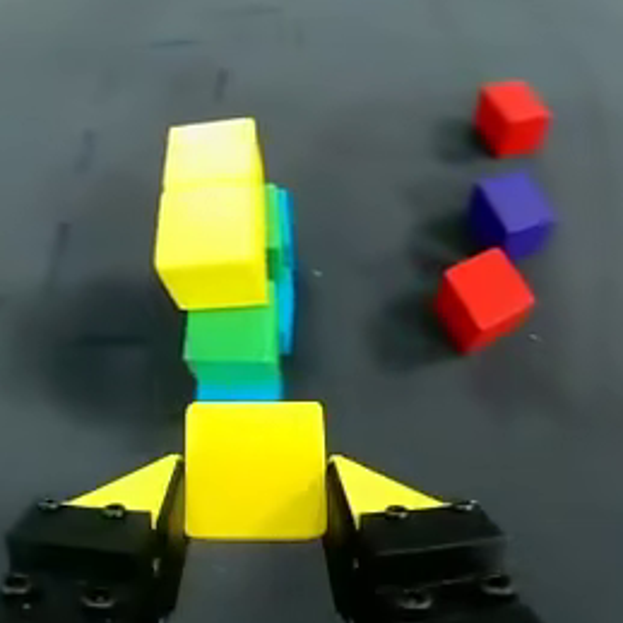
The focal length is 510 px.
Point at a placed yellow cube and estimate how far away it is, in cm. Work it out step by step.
Location: (208, 152)
Edge pixels: (166, 154), (257, 152)
Span in pixels = sqrt((257 - 166)**2 + (154 - 152)**2) = 91 px
Physical span ~ 3.2 cm
Depth = focal length * physical span / span in pixels = 510 * 3.2 / 91 = 17.9 cm
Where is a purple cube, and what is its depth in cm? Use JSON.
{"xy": [511, 212], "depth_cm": 21.1}
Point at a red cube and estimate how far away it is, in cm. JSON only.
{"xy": [484, 301], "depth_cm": 19.4}
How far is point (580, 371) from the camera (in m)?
0.200
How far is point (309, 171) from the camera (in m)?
0.275
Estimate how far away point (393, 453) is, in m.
0.198
